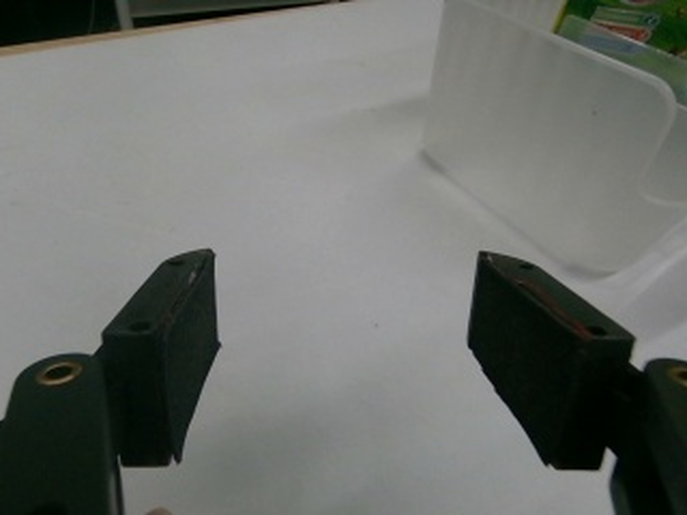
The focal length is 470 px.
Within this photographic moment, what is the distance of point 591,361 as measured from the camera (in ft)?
0.238

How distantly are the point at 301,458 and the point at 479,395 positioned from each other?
71 mm

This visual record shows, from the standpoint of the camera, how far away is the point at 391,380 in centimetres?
17.8

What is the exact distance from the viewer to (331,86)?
333mm

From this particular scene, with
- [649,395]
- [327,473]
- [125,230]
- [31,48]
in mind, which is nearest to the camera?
[649,395]

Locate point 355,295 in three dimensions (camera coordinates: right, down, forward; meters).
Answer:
(0.005, 0.016, 0.205)

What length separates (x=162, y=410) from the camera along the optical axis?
68 millimetres

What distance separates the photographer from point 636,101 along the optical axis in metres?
0.186

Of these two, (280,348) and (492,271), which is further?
(280,348)

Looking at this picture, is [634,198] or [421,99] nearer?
[634,198]

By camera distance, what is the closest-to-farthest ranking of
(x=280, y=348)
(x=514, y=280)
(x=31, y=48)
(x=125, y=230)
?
(x=514, y=280) < (x=280, y=348) < (x=125, y=230) < (x=31, y=48)

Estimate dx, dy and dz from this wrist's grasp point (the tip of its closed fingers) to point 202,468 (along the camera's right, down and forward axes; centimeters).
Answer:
(-4.5, 6.1, 3.3)

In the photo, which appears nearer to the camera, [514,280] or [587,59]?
[514,280]

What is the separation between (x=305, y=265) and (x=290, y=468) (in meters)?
0.090

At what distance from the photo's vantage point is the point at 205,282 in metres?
0.089

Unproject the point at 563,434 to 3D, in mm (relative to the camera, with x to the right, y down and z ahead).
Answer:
(34, 28, 76)

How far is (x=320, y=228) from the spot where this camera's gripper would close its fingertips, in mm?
119

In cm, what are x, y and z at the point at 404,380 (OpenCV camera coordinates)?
(2.3, 4.7, 17.9)

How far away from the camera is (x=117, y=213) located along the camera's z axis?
220 millimetres

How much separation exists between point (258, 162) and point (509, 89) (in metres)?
0.133

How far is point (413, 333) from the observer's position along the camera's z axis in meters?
0.195

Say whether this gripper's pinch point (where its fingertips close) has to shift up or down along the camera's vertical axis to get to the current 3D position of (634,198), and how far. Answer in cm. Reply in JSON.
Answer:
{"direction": "up", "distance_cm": 3.1}

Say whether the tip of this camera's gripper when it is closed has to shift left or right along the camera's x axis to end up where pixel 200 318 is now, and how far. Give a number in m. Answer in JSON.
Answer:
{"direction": "left", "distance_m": 0.026}

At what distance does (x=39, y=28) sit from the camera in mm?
1282

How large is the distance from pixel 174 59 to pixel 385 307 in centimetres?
26.1

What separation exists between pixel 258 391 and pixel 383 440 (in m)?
0.047
